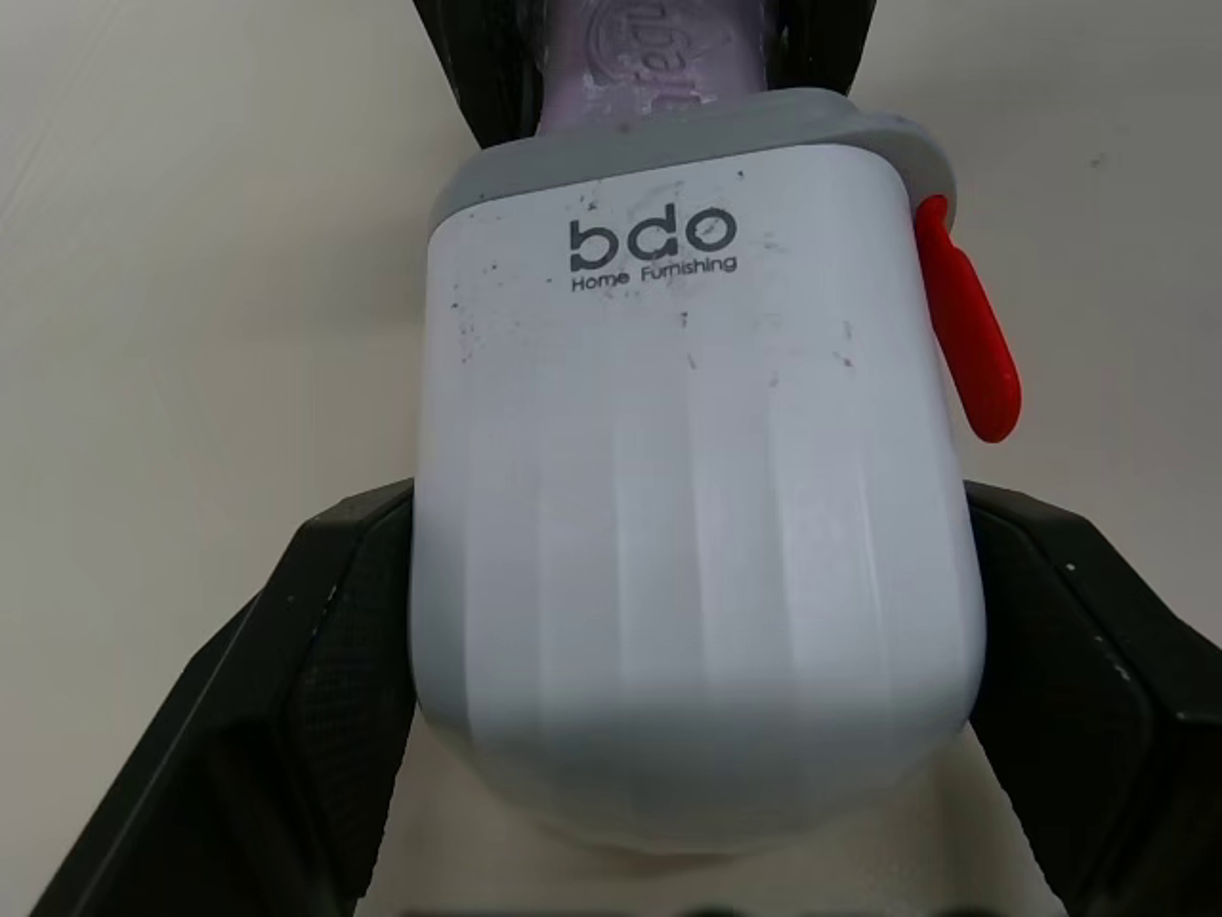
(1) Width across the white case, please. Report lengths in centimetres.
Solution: 5.7
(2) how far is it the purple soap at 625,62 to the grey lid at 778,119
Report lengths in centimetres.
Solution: 3.6
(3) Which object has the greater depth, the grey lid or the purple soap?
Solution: purple soap
